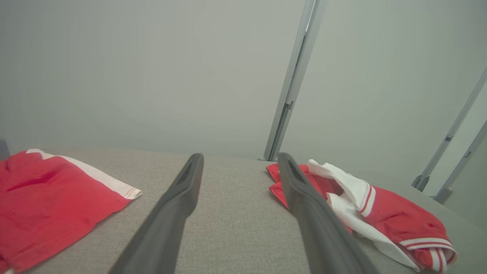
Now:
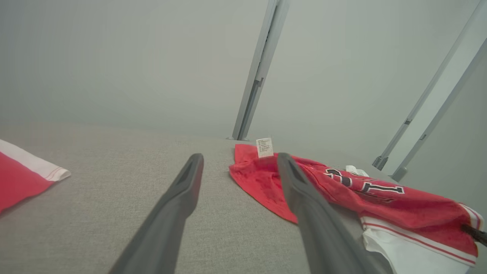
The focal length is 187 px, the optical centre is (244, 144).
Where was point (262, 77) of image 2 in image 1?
[292, 100]
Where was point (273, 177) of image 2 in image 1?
hidden
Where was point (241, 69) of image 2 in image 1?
[273, 95]
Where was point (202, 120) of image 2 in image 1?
[236, 142]
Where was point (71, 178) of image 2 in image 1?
[143, 196]
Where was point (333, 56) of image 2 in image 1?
[362, 76]
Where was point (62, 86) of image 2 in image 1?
[120, 116]
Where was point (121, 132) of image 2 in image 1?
[174, 156]
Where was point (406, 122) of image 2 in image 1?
[447, 139]
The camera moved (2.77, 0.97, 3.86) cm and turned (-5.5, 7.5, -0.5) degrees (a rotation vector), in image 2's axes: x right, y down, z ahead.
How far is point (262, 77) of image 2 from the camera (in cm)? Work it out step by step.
Match in image 1: (292, 100)
Lens distortion: small
Without the rotation = (292, 100) rotated by (5.5, -7.5, 0.5) degrees = (268, 82)
Disparity in x = 268 - 262 = 6 px, too small to triangulate
Estimated depth ≈ 70.9 cm
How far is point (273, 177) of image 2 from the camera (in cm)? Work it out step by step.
Match in image 1: hidden, so can't triangulate
Estimated depth ≈ 32.0 cm
